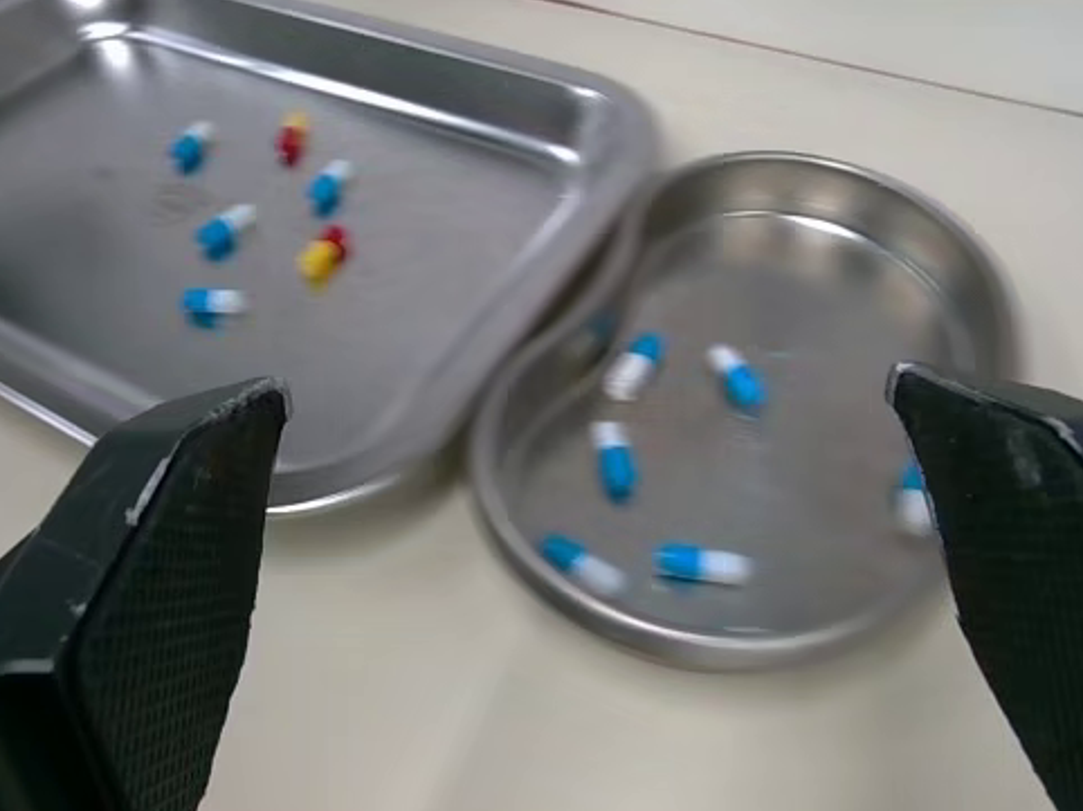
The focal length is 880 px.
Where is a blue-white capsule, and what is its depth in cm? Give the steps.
Location: (565, 553)
Edge pixels: (545, 540), (619, 590)
Apparent size = sqrt((619 - 545)**2 + (590 - 540)**2) = 89 px
Actual size ~ 2.1 cm
Distance = focal length * actual size / apparent size = 880 * 2.1 / 89 = 20.8 cm
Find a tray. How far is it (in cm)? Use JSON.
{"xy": [801, 261], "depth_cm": 27.2}
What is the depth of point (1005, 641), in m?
0.08
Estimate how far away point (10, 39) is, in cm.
38.5
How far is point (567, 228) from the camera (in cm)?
26.5
